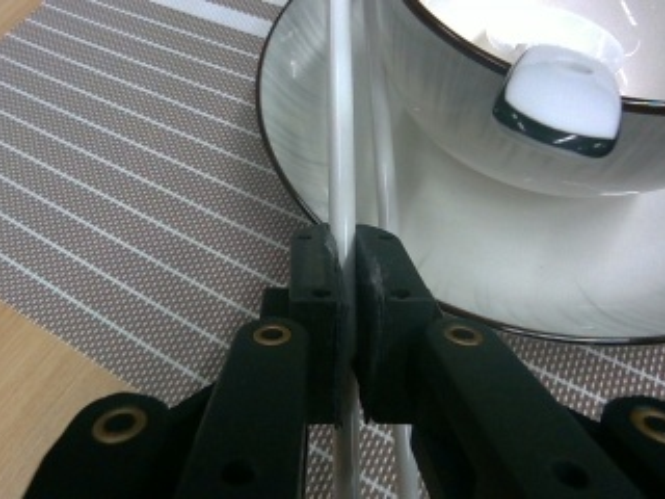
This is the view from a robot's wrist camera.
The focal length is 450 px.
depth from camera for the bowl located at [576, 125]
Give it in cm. 6.4
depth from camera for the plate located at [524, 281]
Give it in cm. 13.8
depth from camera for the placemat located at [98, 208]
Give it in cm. 16.4
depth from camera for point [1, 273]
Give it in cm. 15.3
